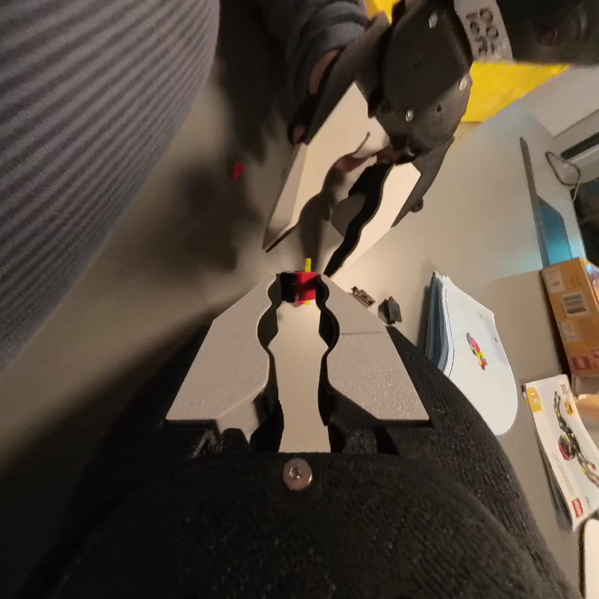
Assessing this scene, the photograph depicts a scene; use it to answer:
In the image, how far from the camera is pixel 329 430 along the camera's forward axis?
172mm

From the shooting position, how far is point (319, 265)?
0.677ft

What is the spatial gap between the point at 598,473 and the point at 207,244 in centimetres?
47.8

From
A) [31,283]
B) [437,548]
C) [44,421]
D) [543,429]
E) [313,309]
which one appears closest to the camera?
[437,548]

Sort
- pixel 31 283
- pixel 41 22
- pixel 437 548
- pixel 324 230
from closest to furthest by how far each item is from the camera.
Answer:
pixel 437 548 < pixel 41 22 < pixel 31 283 < pixel 324 230

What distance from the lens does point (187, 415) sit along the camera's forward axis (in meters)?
0.065

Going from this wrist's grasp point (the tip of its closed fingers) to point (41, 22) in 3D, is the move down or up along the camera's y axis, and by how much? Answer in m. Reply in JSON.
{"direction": "up", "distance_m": 0.054}

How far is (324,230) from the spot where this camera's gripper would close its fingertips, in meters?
0.084

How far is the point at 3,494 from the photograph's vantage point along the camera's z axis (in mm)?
105

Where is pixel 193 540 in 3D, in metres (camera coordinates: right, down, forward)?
(-0.018, 0.040, 0.042)

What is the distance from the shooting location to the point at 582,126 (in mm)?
2370

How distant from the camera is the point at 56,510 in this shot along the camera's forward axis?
4.32 inches

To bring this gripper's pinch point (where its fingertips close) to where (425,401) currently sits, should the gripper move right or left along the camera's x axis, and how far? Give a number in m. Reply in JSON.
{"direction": "right", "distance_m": 0.034}

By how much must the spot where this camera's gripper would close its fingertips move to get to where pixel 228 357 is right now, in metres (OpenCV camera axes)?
(-0.023, 0.032, -0.071)

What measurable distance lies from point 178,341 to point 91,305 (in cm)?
4.7

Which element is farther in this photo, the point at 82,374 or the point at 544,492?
the point at 544,492

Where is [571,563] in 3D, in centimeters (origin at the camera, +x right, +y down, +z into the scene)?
(26.5, 25.7, 24.5)

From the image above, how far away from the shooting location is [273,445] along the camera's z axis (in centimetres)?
15.5

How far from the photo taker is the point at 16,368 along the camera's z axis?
0.379 feet

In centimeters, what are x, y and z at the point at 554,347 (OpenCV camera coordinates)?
(34.8, 6.5, 34.3)

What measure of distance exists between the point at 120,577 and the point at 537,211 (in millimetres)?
635

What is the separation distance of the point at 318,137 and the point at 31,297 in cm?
15.0

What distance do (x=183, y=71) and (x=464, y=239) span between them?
12.83 inches

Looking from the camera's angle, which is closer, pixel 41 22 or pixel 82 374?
pixel 41 22

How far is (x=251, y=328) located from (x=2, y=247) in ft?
0.247

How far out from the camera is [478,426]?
0.203 feet

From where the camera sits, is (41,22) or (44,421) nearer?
(41,22)
